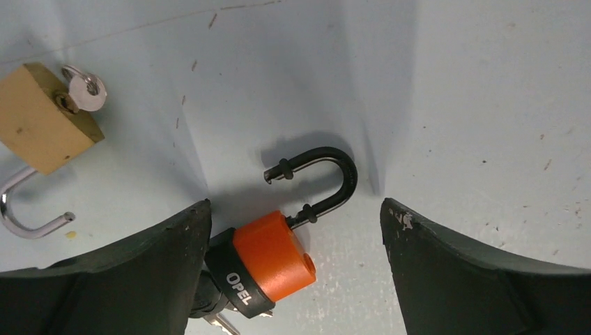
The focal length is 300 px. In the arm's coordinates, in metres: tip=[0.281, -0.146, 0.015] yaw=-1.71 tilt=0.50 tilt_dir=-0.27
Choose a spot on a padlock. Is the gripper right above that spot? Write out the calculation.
Padlock: pixel (50, 130)
Going straight down, the gripper lands at: (294, 202)
Gap right in the image ≈ -0.098 m
Gap up in the image ≈ 0.044 m
Image right, in the arm's axes = (cos(yaw), sin(yaw)) = (cos(-1.71), sin(-1.71)) = (-0.139, -0.990)
Image up, in the arm's axes = (-sin(yaw), cos(yaw)) = (0.990, -0.139)
Move = gap right × image right + gap up × image up = -0.098 × (-0.139, -0.990) + 0.044 × (0.990, -0.139) = (0.057, 0.091) m
Target = tip + move = (0.281, -0.146) + (0.057, 0.091) = (0.338, -0.055) m
Distance to move = √(0.057² + 0.091²) = 0.107 m
Lined up (within 0.02 m)? 0.107 ≥ 0.02, so no
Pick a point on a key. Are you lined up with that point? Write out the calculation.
Key: pixel (216, 319)
Going straight down, the gripper lands at: (294, 202)
Gap right in the image ≈ -0.048 m
Gap up in the image ≈ -0.079 m
Image right, in the arm's axes = (cos(yaw), sin(yaw)) = (cos(-1.71), sin(-1.71)) = (-0.139, -0.990)
Image up, in the arm's axes = (-sin(yaw), cos(yaw)) = (0.990, -0.139)
Move = gap right × image right + gap up × image up = -0.048 × (-0.139, -0.990) + (-0.079) × (0.990, -0.139) = (-0.072, 0.059) m
Target = tip + move = (0.281, -0.146) + (-0.072, 0.059) = (0.209, -0.087) m
Distance to move = √((-0.072)² + 0.059²) = 0.093 m
Lined up (within 0.02 m)? 0.093 ≥ 0.02, so no
